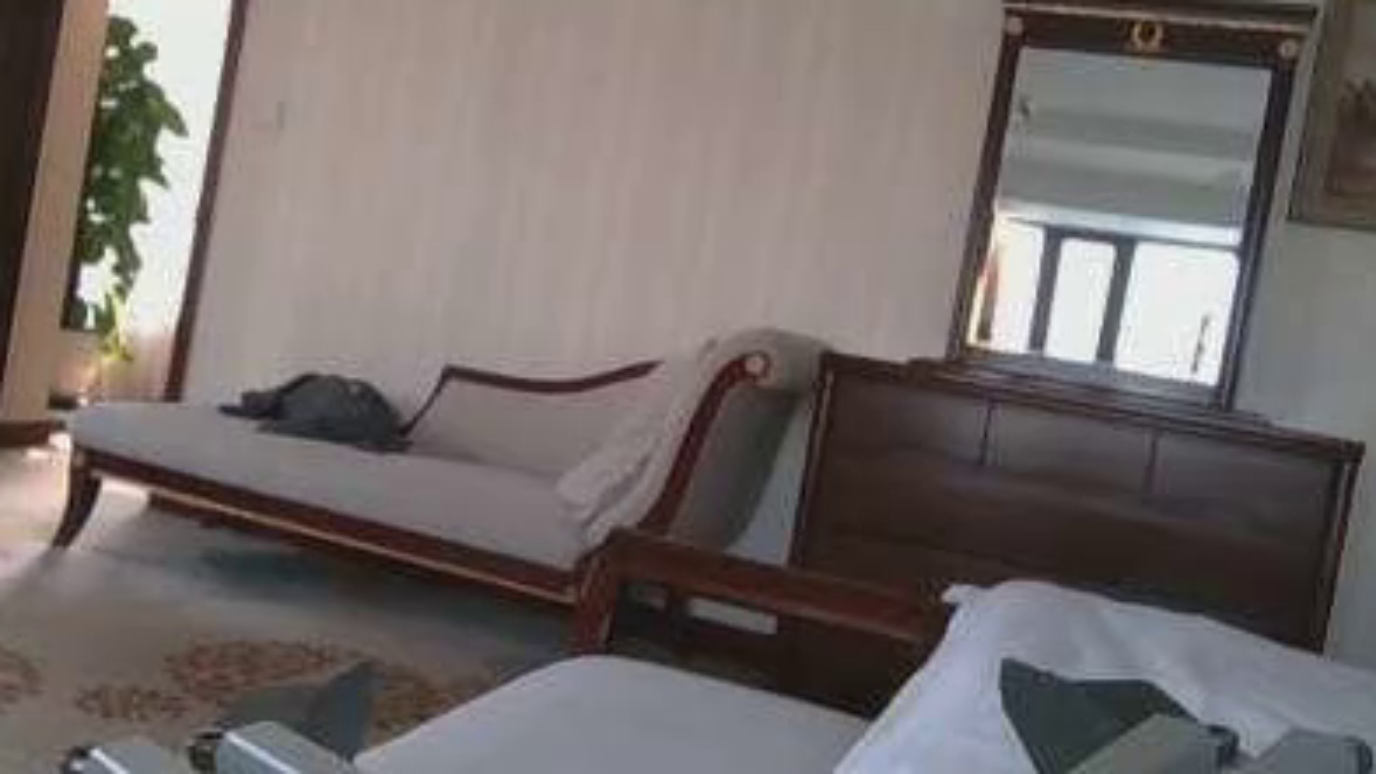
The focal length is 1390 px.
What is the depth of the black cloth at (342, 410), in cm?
418.8
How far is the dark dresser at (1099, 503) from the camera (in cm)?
295.5
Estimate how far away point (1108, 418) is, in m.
3.071
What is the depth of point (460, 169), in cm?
414.3
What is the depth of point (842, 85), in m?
3.766
